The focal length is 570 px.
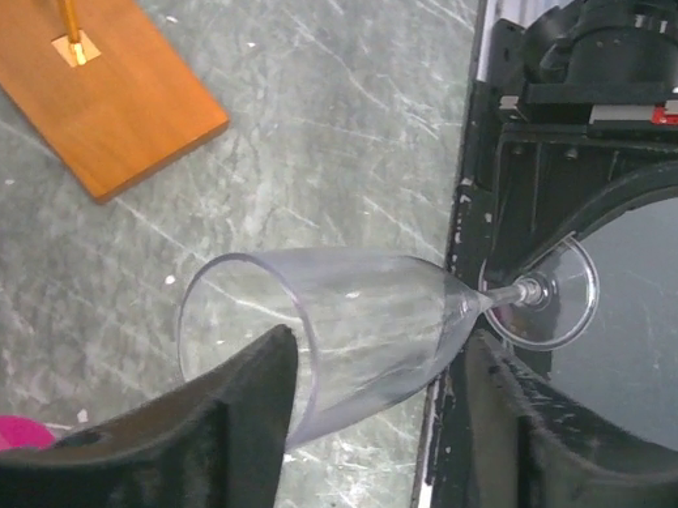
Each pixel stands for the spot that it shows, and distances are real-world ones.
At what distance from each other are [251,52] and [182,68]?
0.233ft

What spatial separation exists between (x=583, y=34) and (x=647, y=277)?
38.5 cm

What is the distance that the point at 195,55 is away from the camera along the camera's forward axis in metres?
0.502

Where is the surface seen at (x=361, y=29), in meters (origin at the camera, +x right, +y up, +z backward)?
(0.023, 0.218, -0.554)

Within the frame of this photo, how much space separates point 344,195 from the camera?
0.505m

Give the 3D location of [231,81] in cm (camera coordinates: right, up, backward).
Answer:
(-9.0, 14.8, -50.5)

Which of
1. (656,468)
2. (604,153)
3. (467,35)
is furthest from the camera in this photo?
(467,35)

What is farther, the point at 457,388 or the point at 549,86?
the point at 457,388

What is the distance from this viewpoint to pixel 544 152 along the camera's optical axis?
281 millimetres

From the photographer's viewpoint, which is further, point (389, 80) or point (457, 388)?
point (389, 80)

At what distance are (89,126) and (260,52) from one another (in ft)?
0.529

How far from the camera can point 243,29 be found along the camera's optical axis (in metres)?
0.521

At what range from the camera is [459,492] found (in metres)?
0.463

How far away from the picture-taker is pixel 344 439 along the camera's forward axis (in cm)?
45.1

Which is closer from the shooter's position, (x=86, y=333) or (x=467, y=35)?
(x=86, y=333)

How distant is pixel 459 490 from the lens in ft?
1.521

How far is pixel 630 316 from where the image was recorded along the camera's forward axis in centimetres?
55.3

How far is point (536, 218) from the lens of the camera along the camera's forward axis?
0.945 ft

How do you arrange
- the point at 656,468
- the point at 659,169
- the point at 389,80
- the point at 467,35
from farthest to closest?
the point at 467,35
the point at 389,80
the point at 659,169
the point at 656,468

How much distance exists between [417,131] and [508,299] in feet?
0.944

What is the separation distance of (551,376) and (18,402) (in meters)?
0.430

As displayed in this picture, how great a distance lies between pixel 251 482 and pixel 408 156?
459mm

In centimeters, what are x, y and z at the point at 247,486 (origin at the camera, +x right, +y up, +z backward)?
(-1.6, -4.0, -9.8)
